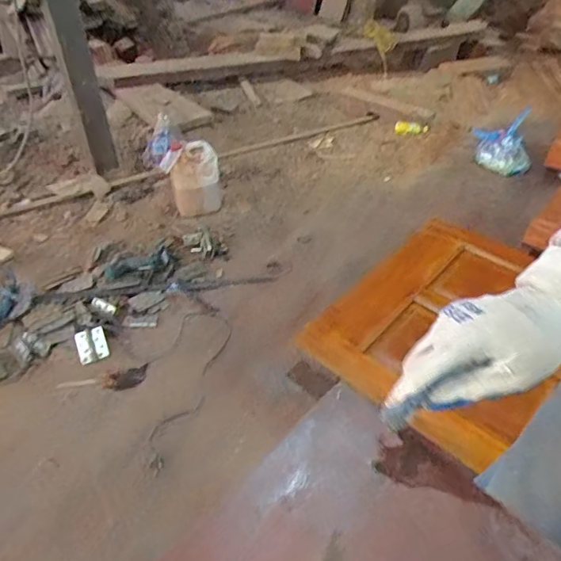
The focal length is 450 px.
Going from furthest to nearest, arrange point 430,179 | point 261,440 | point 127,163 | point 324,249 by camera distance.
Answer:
point 127,163 → point 430,179 → point 324,249 → point 261,440

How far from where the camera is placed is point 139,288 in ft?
5.221

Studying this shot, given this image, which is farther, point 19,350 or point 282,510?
point 19,350

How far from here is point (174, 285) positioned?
1631mm

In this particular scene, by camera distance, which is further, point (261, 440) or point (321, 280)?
point (321, 280)

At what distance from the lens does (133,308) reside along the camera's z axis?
1.539 m

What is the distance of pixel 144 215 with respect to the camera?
1.999 m

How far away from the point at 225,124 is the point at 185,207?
0.927 m

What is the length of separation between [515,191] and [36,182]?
7.682 ft

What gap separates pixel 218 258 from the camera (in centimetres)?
174.1

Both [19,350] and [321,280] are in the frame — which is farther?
[321,280]

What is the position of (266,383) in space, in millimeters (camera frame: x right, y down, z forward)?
(-40, 299, 1309)

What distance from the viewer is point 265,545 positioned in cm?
30.7

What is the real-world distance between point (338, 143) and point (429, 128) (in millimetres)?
495

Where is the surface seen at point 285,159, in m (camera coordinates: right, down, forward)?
(0.027, -0.631, 2.366)

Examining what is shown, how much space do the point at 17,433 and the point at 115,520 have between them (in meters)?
0.390

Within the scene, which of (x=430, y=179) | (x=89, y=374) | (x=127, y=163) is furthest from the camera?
(x=127, y=163)

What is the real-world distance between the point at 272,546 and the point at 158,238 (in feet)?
5.455

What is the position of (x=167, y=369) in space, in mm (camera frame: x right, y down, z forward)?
(-335, 265, 1346)

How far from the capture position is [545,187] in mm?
2122

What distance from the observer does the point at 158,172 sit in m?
2.274

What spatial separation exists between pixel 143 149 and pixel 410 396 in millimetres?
2488

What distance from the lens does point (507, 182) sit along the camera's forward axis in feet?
7.088
